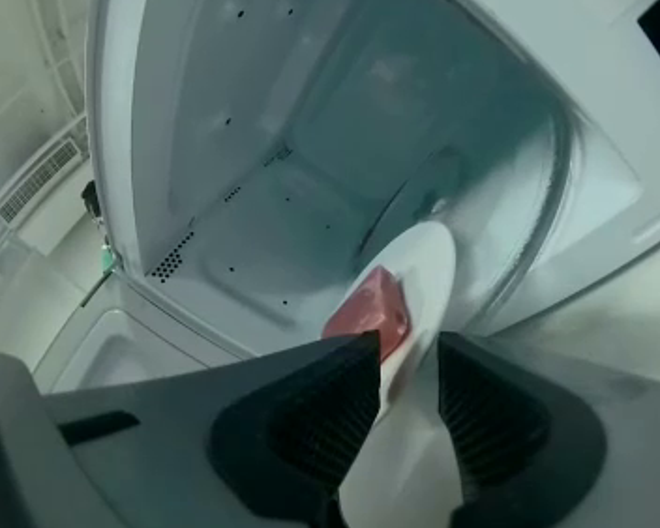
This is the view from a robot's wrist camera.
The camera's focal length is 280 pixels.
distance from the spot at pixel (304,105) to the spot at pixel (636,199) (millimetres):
352
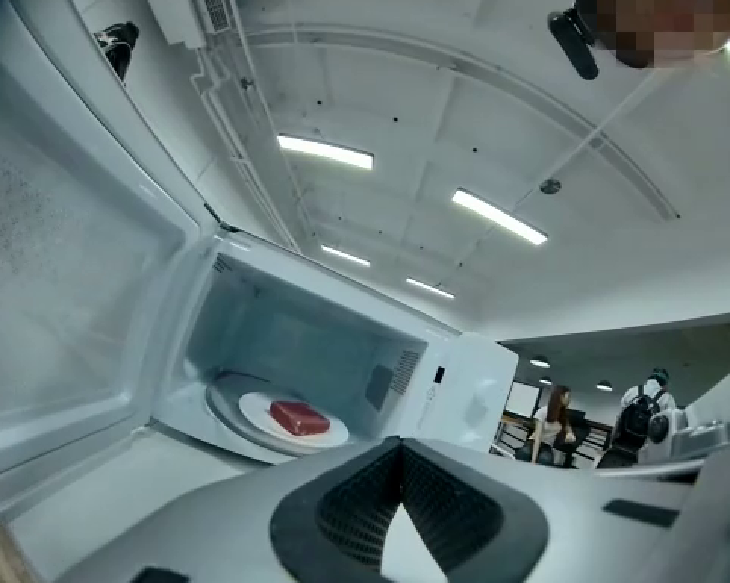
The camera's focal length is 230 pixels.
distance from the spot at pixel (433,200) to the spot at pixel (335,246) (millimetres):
3355
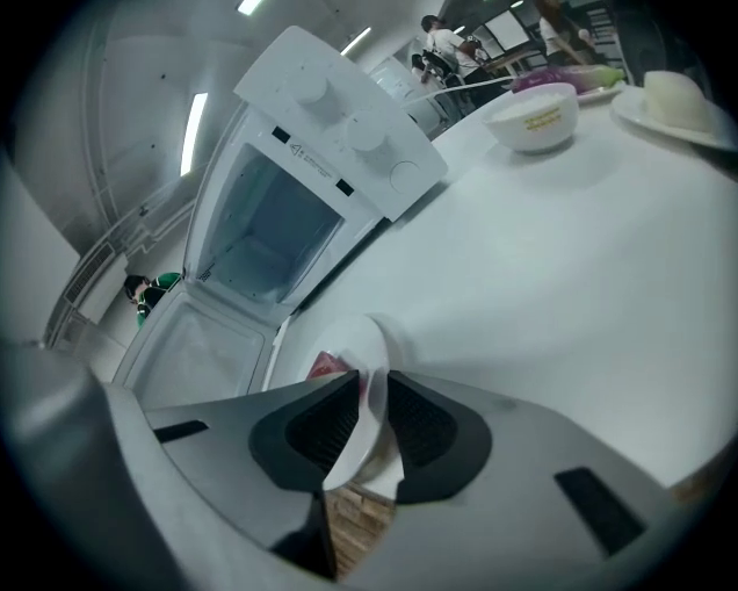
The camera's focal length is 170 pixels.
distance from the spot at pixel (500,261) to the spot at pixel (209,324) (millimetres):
429
